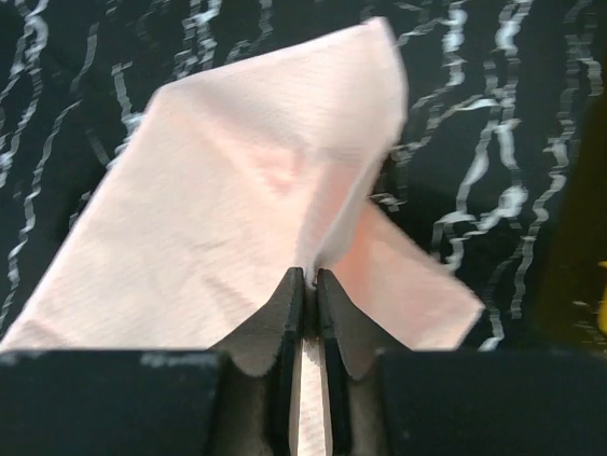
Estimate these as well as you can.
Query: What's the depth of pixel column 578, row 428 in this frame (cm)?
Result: 3.0 cm
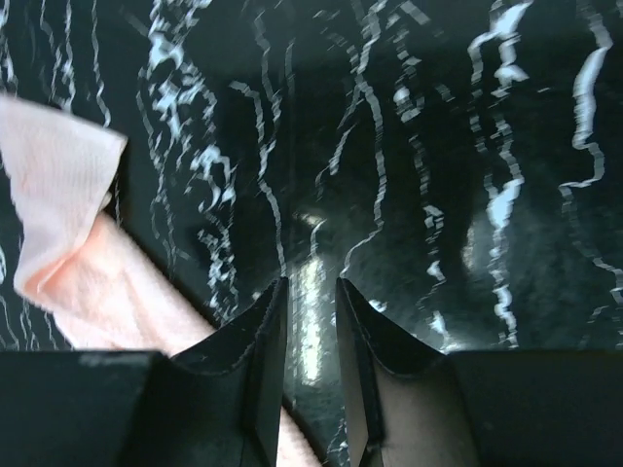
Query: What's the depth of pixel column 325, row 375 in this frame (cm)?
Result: 26.4 cm
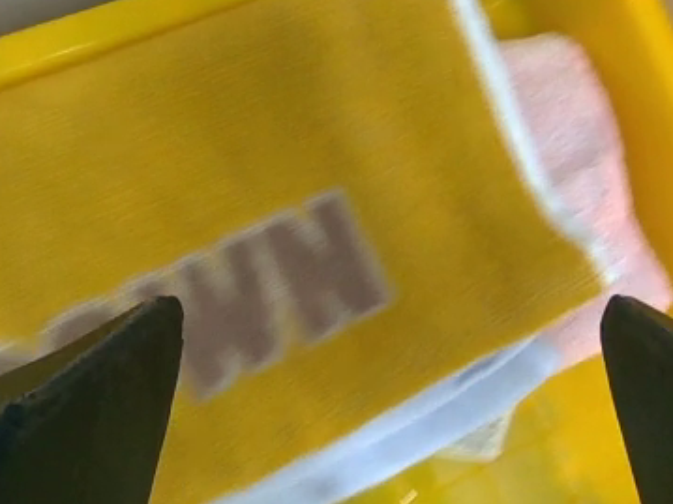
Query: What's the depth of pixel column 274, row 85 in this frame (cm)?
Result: 20.7 cm
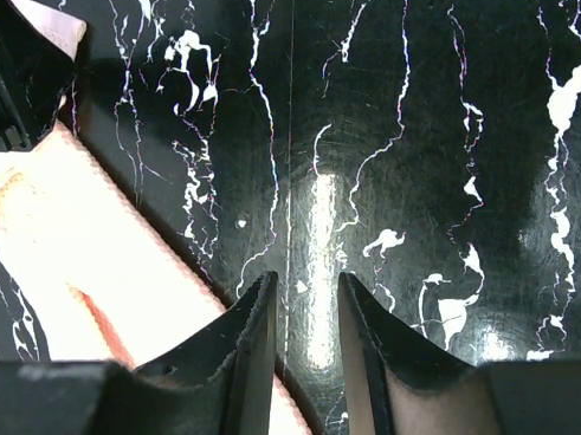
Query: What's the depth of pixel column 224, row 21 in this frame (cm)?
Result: 24.8 cm
